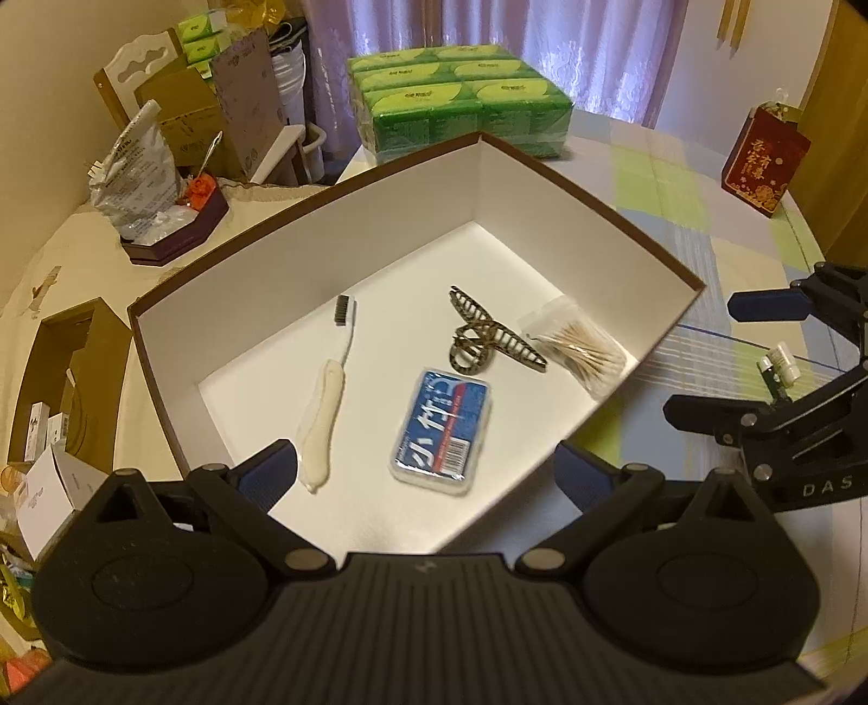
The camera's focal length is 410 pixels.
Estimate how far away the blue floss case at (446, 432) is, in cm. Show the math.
Real size ≈ 5.6 cm
Edge pixels: (404, 421), (482, 442)
Size in the image = √((482 - 404)² + (442 - 421)²) = 81 px
Depth = focal length × real size / size in the image = 410 × 5.6 / 81 = 28.3 cm
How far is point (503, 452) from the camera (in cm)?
29.7
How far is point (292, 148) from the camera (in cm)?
117.0
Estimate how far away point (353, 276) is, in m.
0.37
